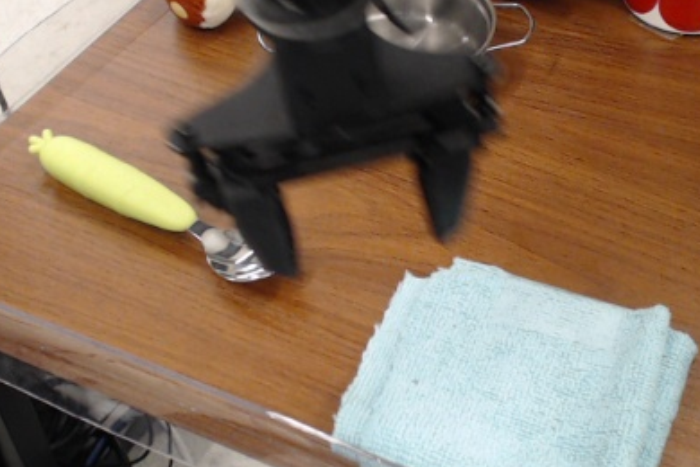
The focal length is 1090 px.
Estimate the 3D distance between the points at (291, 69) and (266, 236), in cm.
6.8
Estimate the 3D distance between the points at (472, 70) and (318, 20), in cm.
6.5
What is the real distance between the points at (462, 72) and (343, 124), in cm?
4.0
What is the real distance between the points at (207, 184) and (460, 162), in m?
0.079
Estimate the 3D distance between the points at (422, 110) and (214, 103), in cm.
6.6
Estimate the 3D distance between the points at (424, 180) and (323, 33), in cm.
10.4
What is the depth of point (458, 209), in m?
0.364
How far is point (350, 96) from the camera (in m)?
0.316
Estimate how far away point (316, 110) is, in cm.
31.7
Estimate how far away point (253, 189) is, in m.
0.332
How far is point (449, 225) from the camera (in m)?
0.371
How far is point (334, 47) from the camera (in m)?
0.301
